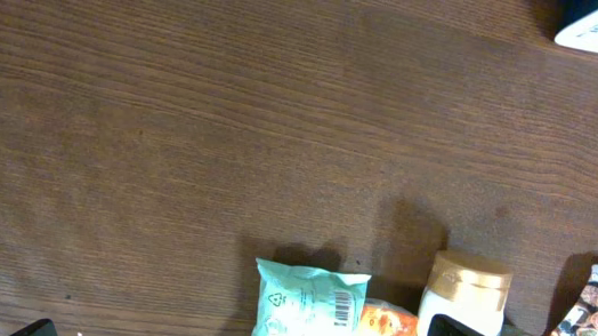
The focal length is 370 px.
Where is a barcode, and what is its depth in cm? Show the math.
Position in the image: (341, 296)
Edge pixels: (342, 292), (342, 326)
Span in pixels = 326 - 292 = 34 px
Actual span ≈ 2.3 cm
Distance from the camera = focal length · actual span / span in pixels = 370 · 2.3 / 34 = 25.0 cm
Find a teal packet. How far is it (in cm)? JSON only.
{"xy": [310, 297], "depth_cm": 24.7}
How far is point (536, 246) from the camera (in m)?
0.30
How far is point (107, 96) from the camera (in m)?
0.25
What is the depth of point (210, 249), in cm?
27.1
